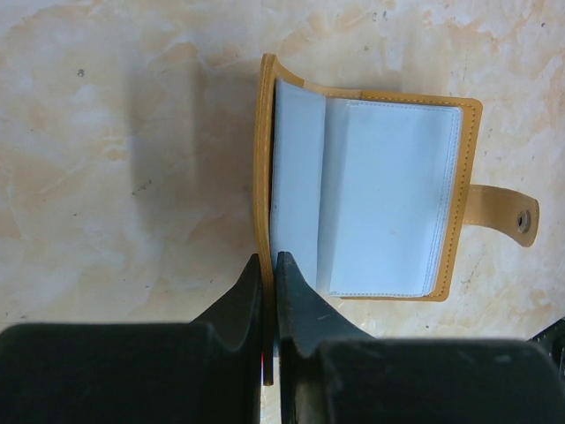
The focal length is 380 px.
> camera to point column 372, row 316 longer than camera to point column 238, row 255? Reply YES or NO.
YES
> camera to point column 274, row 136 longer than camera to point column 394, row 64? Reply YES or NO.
NO
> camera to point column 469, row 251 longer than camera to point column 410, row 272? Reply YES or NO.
YES
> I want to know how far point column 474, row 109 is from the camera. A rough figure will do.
Roughly 7 inches
